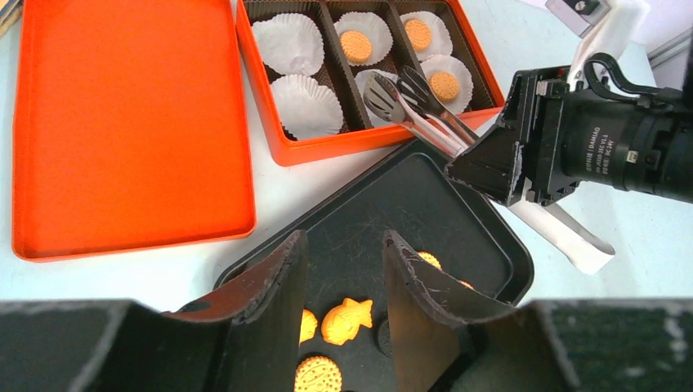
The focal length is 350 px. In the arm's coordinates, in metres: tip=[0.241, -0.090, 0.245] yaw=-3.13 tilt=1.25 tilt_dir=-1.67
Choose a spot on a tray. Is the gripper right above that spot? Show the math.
Tray: pixel (133, 175)
Spot straight below the gripper: (271, 290)
Error right in the image: about -0.145 m
Error up in the image: about 0.106 m
Image right, in the arm's axes = (cos(yaw), sin(yaw)) = (cos(-3.13), sin(-3.13)) = (-1.000, -0.012)
Image up, in the arm's axes = (-sin(yaw), cos(yaw)) = (0.012, -1.000)
Move = error right * image right + error up * image up = -0.145 * (-1.000, -0.012) + 0.106 * (0.012, -1.000) = (0.146, -0.104) m
Target = tip + move = (0.241, -0.090) + (0.146, -0.104) = (0.387, -0.194) m
Length of the move = sqrt(0.146^2 + (-0.104)^2) = 0.179 m
Lined up (within 0.02 m)? 0.179 >= 0.02, so no
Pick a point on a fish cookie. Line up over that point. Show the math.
Fish cookie: pixel (347, 316)
Spot straight below the gripper: (271, 290)
Error right in the image: about 0.078 m
Error up in the image: about -0.025 m
Image right, in the arm's axes = (cos(yaw), sin(yaw)) = (cos(-3.13), sin(-3.13)) = (-1.000, -0.012)
Image up, in the arm's axes = (-sin(yaw), cos(yaw)) = (0.012, -1.000)
Move = error right * image right + error up * image up = 0.078 * (-1.000, -0.012) + (-0.025) * (0.012, -1.000) = (-0.078, 0.024) m
Target = tip + move = (0.241, -0.090) + (-0.078, 0.024) = (0.163, -0.066) m
Length of the move = sqrt((-0.078)^2 + 0.024^2) = 0.082 m
Already lined up (within 0.02 m)? 0.082 >= 0.02, so no
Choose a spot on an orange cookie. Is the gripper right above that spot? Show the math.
Orange cookie: pixel (357, 46)
Spot straight below the gripper: (271, 290)
Error right in the image: about 0.089 m
Error up in the image: about 0.321 m
Image right, in the arm's axes = (cos(yaw), sin(yaw)) = (cos(-3.13), sin(-3.13)) = (-1.000, -0.012)
Image up, in the arm's axes = (-sin(yaw), cos(yaw)) = (0.012, -1.000)
Move = error right * image right + error up * image up = 0.089 * (-1.000, -0.012) + 0.321 * (0.012, -1.000) = (-0.085, -0.322) m
Target = tip + move = (0.241, -0.090) + (-0.085, -0.322) = (0.156, -0.412) m
Length of the move = sqrt((-0.085)^2 + (-0.322)^2) = 0.333 m
Lined up (within 0.02 m)? 0.333 >= 0.02, so no
